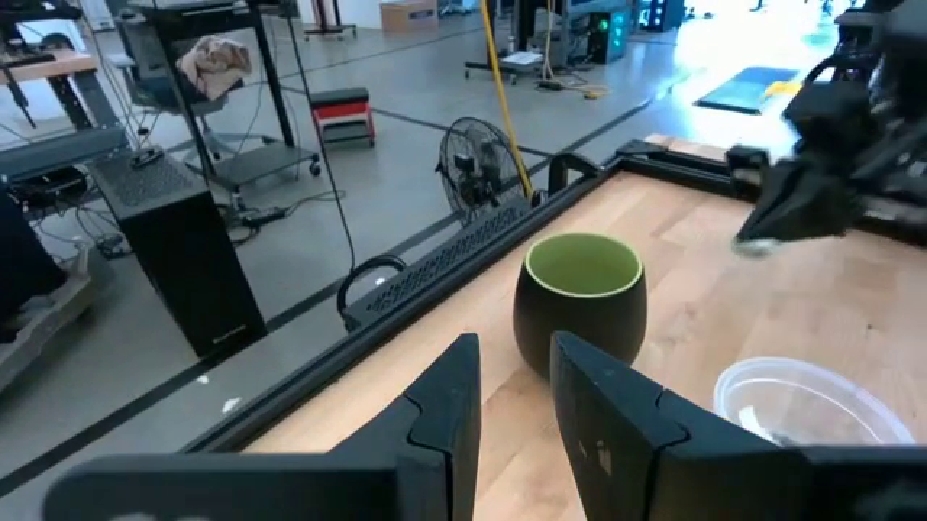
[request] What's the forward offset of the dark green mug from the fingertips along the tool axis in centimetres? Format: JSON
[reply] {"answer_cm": 19.3}
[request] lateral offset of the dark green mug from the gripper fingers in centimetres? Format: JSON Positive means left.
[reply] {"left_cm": -7.6}
